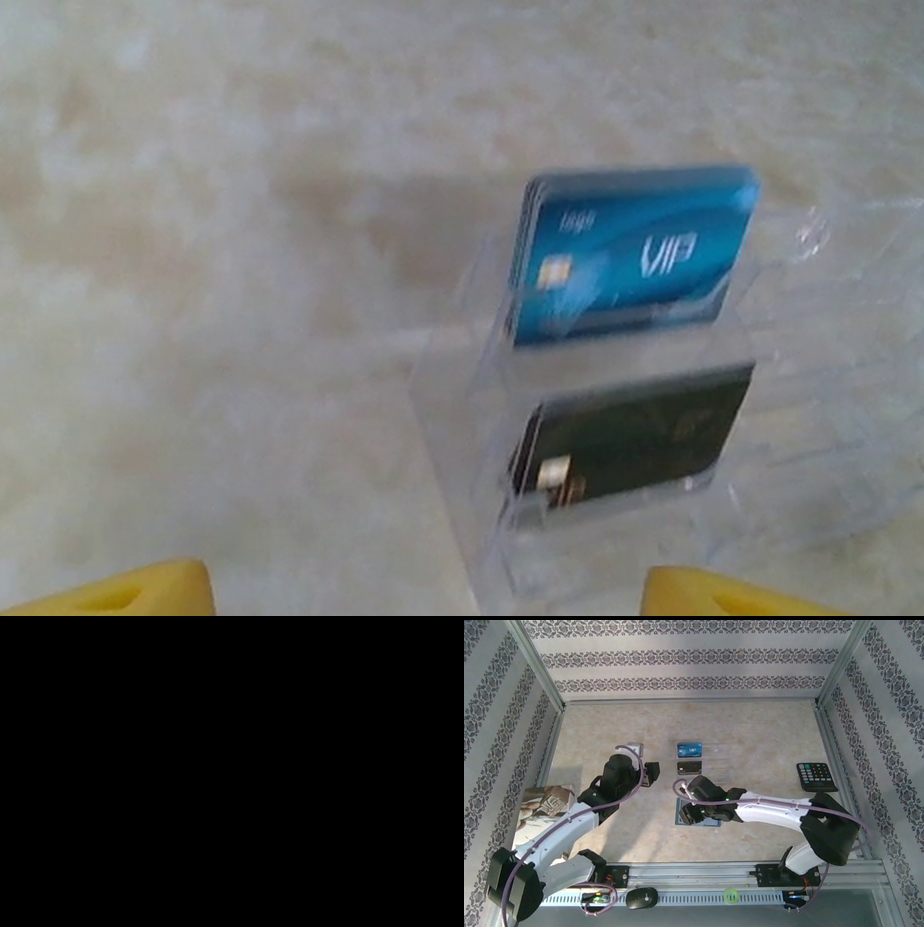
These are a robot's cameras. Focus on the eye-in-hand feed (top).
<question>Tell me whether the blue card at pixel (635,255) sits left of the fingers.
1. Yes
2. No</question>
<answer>2.</answer>
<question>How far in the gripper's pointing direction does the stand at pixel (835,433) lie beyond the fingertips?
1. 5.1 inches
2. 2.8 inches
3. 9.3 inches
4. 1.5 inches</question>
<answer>3.</answer>
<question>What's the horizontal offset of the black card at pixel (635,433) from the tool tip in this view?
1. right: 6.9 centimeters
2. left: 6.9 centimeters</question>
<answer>1.</answer>
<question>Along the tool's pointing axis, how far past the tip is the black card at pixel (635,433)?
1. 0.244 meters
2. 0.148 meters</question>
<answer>2.</answer>
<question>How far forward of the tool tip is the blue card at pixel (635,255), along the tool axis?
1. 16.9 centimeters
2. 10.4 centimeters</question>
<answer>1.</answer>
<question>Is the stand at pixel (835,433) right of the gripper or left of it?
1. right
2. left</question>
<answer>1.</answer>
